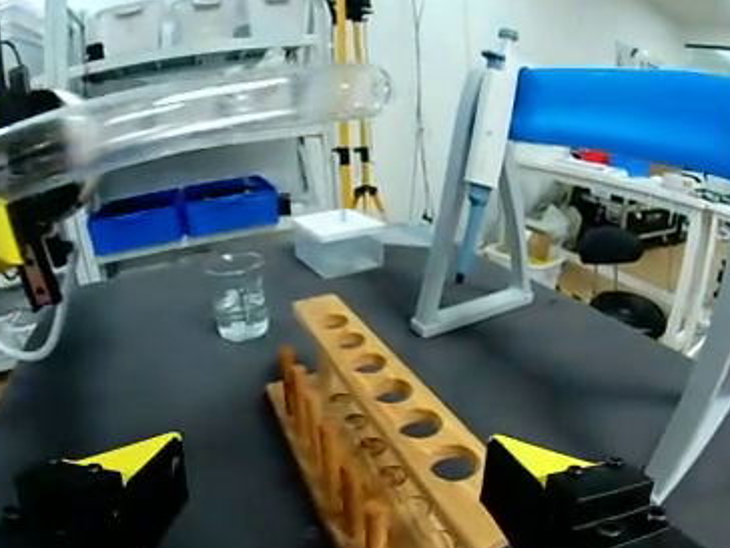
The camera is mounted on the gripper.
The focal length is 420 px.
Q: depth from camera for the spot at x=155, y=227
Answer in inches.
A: 64.0 in.
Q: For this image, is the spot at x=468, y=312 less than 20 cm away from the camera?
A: no
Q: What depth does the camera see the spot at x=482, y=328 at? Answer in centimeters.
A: Close to 45.0 cm.
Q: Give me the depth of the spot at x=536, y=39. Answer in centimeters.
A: 282.8 cm from the camera.
